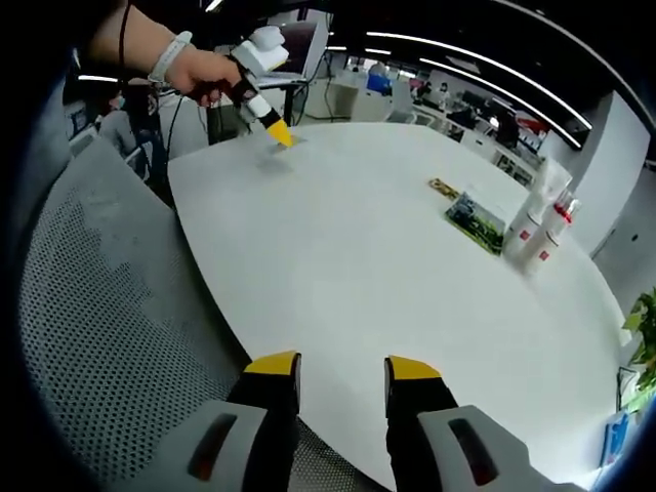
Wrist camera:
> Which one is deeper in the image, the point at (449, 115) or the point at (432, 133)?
The point at (449, 115).
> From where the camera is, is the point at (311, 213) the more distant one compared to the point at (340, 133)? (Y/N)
N.
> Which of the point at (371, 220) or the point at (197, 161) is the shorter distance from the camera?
The point at (371, 220).
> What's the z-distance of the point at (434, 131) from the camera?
~0.894 metres.
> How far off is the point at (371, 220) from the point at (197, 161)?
~0.353 metres.
